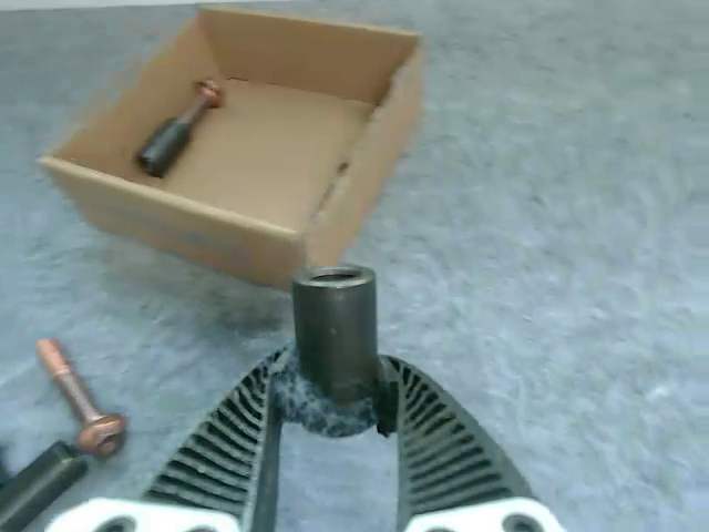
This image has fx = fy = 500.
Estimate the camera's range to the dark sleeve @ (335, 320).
approx. 10.1 cm
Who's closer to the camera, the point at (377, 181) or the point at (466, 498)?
the point at (466, 498)
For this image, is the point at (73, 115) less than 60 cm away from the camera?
yes
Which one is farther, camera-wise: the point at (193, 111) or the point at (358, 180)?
the point at (193, 111)
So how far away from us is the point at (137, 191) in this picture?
approx. 23.0 cm
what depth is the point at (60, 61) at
approx. 40.3 cm
